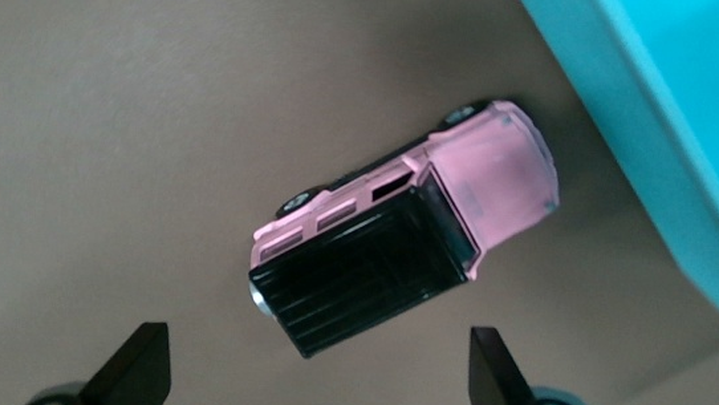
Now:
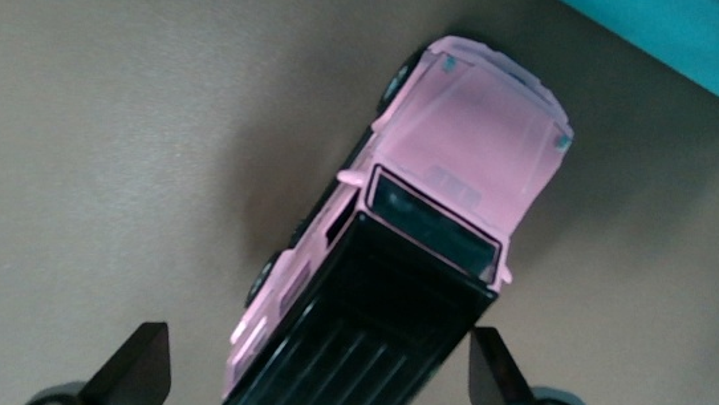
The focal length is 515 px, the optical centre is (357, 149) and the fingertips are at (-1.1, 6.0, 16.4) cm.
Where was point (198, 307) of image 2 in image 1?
[221, 204]
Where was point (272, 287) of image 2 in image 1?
[310, 210]
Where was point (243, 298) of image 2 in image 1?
[271, 210]
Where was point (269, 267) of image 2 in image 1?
[307, 196]
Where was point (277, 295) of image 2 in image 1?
[316, 216]
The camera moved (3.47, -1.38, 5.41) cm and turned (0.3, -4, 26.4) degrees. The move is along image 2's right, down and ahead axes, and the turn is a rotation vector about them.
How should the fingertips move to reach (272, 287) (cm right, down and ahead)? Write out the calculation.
Same point in image 1: (310, 210)
Lens distortion: small
Without the rotation = (310, 210) rotated by (-0.3, 4, -26.4) degrees = (377, 219)
Disparity in x = 377 − 272 = 105 px
Pixels from centre = 377 − 357 = 20 px
Depth = (focal length × move right − pixels from centre × move ahead) / disparity = (515 × 3.47 − 20 × 5.41) / 105 = (1787.05 − 108.2) / 105 = 1678.85 / 105 = 16.0 cm
Right of the camera = (x − centre x) × depth / focal length = (272 − 357) × 16.0 / 515 = -2.6 cm
Down from the camera = (y − centre y) × depth / focal length = (287 − 149) × 16.0 / 515 = 4.3 cm
Offset = (right, down, depth) − fingertips = (-2.6, 4.3, 16.0) − (-1.1, 6.0, 16.4) = (-1.5, -1.7, -0.4) cm
Would the fingertips close on that exact spot? maybe
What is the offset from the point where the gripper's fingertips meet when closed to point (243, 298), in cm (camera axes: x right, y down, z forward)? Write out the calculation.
Same point in image 1: (271, 210)
Lens distortion: small
Without the rotation = (271, 210) rotated by (-0.3, 4, -26.4) degrees = (343, 236)
Disparity in x = 343 − 243 = 100 px
Pixels from centre = 343 − 357 = -14 px
Depth = (focal length × move right − pixels from centre × move ahead) / disparity = (515 × 3.47 − (-14) × 5.41) / 100 = (1787.05 − (-75.74)) / 100 = 1862.79 / 100 = 18.6 cm
Right of the camera = (x − centre x) × depth / focal length = (243 − 357) × 18.6 / 515 = -4.1 cm
Down from the camera = (y − centre y) × depth / focal length = (298 − 149) × 18.6 / 515 = 5.4 cm
Offset = (right, down, depth) − fingertips = (-4.1, 5.4, 18.6) − (-1.1, 6.0, 16.4) = (-3.0, -0.6, 2.2) cm
Would the fingertips close on that exact spot? no
